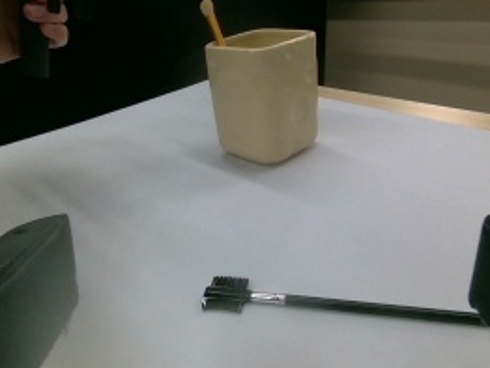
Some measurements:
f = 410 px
In standard image coordinates, where y grows downward, which of the brush located at (335,303) or the cup located at (264,94) has the larger y value?
=> the brush
To move the brush located at (335,303) off the picture by the shortest route, should it be slid left or right?
=> right
If the image were mirrored left to right before planning, on which side, left or right, would the brush located at (335,303) appear?
=> left
In the OpenGL convention, where the camera looks down the negative z axis, which object has the more negative z value, the cup located at (264,94) or the brush located at (335,303)?
=> the cup
